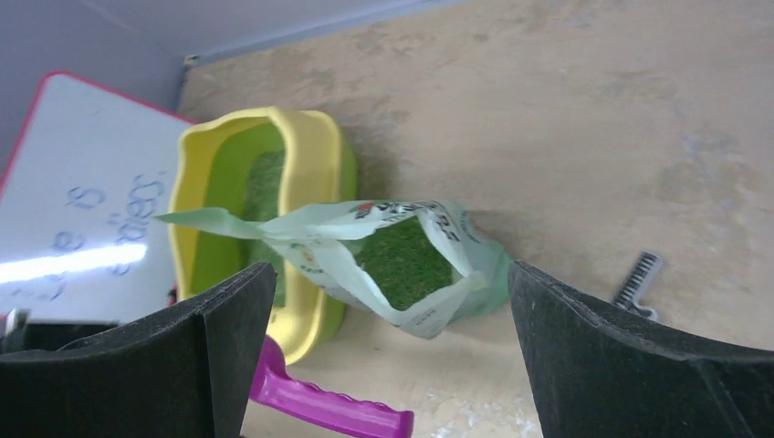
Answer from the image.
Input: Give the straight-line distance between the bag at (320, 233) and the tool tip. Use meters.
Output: Approx. 0.184 m.
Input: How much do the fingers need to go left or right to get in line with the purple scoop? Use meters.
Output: 0.021 m to the left.
